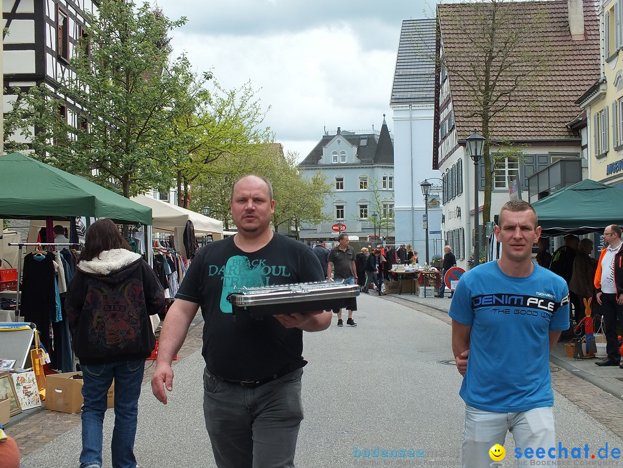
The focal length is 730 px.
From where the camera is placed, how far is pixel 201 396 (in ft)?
26.8

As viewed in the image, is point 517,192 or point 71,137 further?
point 71,137

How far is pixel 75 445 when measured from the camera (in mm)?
6137

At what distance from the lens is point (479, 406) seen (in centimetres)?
344

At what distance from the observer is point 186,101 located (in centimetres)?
1816

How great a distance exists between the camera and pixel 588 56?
35.5 metres

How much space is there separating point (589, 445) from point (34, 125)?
51.0ft

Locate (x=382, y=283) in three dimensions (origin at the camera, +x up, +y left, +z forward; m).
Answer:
(-1.97, -2.79, 28.72)

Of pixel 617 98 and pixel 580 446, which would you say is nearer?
pixel 580 446

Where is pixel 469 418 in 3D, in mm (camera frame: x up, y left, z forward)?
(-881, -759, 3494)

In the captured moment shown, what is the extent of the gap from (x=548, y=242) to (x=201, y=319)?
8.51m

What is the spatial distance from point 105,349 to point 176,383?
156 inches

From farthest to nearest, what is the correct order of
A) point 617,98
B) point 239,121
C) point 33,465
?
1. point 239,121
2. point 617,98
3. point 33,465

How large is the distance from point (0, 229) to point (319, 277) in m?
12.5

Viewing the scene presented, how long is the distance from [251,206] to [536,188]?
25.2 meters

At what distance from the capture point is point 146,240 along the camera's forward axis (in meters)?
14.7

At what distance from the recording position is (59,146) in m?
17.8

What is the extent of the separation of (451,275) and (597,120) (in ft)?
30.4

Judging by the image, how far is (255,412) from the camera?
133 inches

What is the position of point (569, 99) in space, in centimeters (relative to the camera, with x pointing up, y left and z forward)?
(644, -1234, 3484)

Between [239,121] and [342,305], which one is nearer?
[342,305]

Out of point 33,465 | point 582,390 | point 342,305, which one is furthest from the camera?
point 582,390

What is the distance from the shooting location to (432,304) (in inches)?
882
